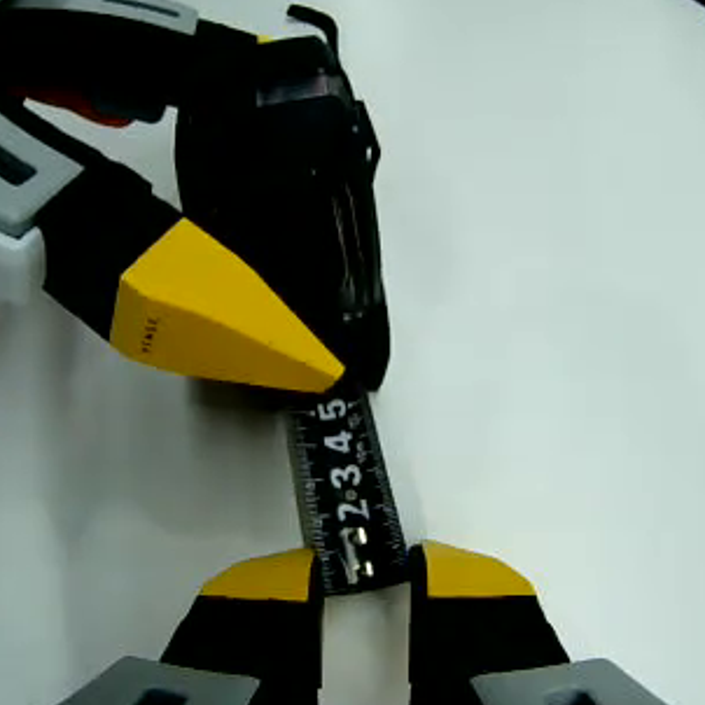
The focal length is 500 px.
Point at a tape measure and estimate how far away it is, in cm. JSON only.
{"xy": [348, 514], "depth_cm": 11.1}
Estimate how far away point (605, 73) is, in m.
0.239
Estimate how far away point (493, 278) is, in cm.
17.3
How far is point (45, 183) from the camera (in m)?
0.090
